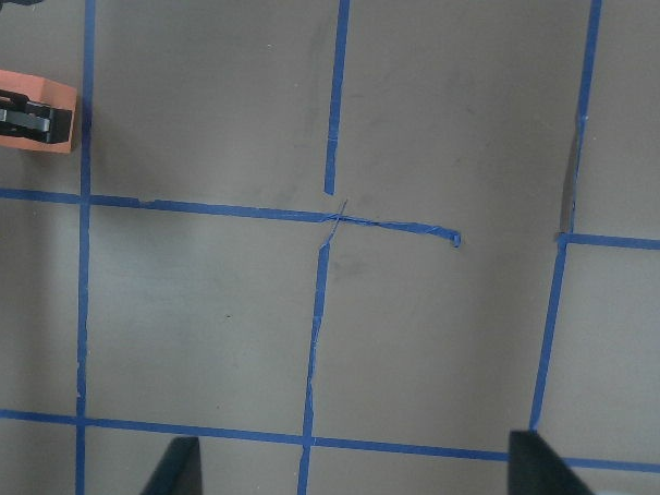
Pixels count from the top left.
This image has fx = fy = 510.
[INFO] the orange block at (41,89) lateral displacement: 25 centimeters left
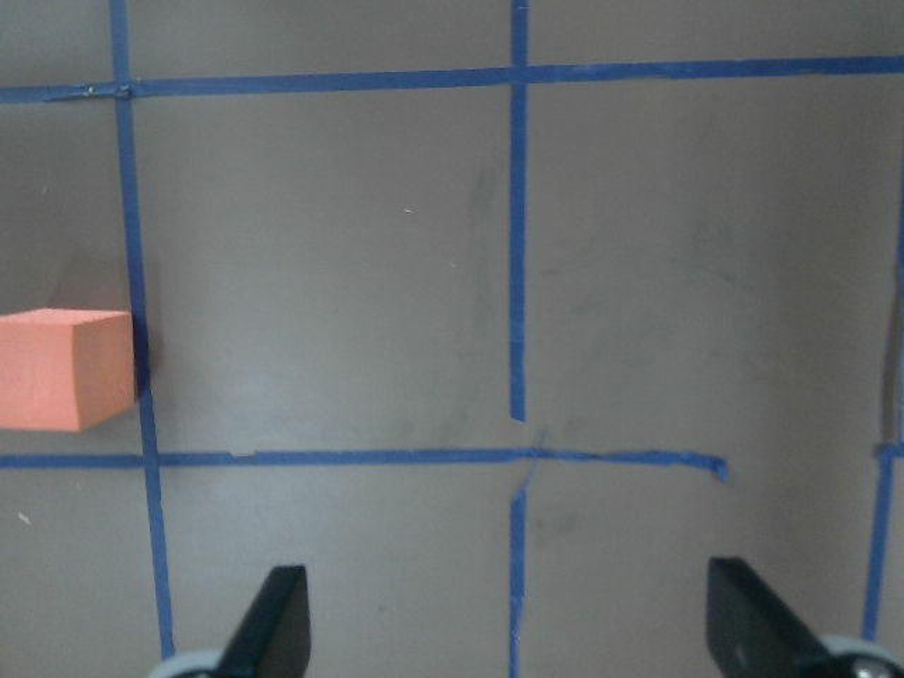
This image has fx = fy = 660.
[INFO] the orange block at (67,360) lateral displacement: 23 centimeters left
